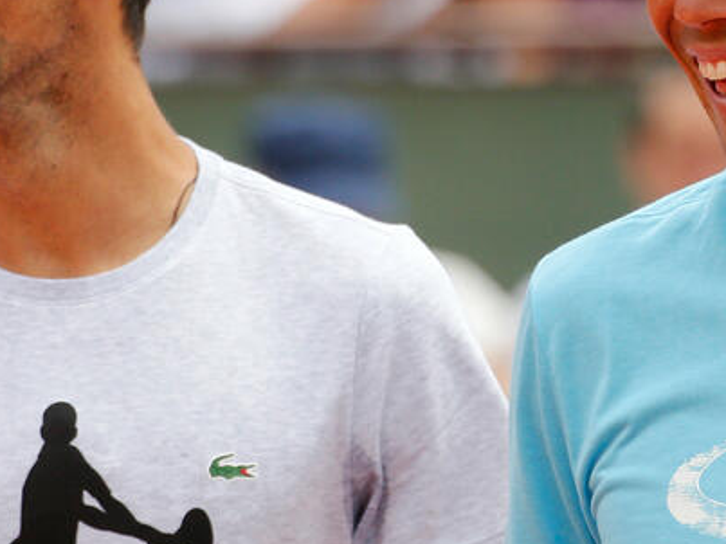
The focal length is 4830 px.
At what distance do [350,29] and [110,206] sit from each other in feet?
27.7

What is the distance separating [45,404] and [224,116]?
8311mm

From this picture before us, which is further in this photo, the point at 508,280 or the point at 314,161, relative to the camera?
the point at 508,280

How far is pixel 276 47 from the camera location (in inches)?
553

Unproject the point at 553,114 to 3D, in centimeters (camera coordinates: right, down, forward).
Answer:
(57, -47, 1434)

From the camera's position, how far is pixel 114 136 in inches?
241

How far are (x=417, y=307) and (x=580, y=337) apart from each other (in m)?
0.51

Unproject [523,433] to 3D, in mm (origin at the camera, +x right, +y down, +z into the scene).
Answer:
(187, 188, 5645)

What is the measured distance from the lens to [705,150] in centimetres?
1291

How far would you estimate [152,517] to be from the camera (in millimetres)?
5761

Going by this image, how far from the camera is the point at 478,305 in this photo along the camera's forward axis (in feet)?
41.2

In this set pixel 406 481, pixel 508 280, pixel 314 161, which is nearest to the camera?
pixel 406 481

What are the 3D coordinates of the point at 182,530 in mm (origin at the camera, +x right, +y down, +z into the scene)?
(-214, 307, 5756)

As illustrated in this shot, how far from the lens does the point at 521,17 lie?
14.4 metres

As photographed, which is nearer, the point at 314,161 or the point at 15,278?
the point at 15,278

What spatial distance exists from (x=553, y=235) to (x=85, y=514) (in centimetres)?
865

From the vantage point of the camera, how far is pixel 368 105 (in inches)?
553

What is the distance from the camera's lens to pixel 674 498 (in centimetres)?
519

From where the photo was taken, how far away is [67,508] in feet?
18.9

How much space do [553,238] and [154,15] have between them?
4.59ft

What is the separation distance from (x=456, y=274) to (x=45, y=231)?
693cm

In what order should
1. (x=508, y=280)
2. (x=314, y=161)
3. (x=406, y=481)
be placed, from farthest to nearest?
(x=508, y=280) > (x=314, y=161) > (x=406, y=481)
